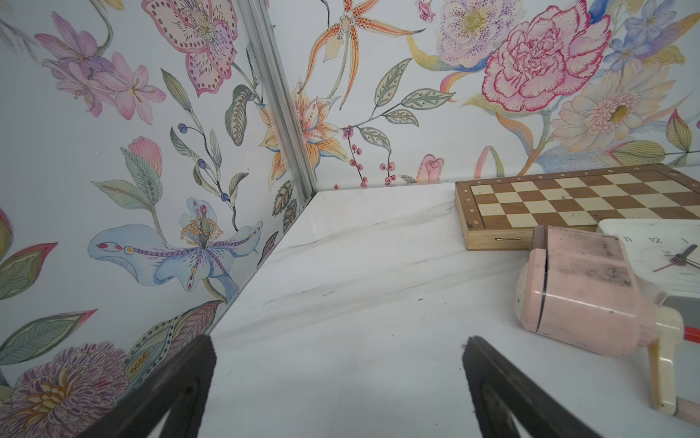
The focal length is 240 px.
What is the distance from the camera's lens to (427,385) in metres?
0.19

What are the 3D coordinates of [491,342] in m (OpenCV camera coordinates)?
(0.120, 0.100, 0.203)

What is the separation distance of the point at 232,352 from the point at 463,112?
487mm

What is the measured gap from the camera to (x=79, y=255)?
0.24 metres

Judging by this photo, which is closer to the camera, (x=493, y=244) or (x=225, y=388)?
(x=225, y=388)

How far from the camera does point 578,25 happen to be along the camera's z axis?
348 millimetres

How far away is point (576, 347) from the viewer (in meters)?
0.19

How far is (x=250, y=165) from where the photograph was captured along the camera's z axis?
46.6 centimetres

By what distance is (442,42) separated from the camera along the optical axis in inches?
15.93

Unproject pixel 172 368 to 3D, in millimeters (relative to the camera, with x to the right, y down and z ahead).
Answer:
(-52, 43, 73)

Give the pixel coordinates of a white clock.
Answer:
(663,254)

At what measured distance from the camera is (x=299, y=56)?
48.0 cm

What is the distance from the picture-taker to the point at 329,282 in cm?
30.5

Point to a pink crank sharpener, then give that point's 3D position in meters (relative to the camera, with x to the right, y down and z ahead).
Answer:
(580, 288), at (0.168, 0.050, 0.176)

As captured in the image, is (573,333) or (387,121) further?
(387,121)

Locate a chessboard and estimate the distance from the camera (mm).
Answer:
(568, 201), 287 mm

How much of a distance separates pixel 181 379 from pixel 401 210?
363 millimetres

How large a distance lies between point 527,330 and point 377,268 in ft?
0.51

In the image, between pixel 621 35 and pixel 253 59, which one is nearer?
pixel 621 35

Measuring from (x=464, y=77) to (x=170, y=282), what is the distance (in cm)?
53.8
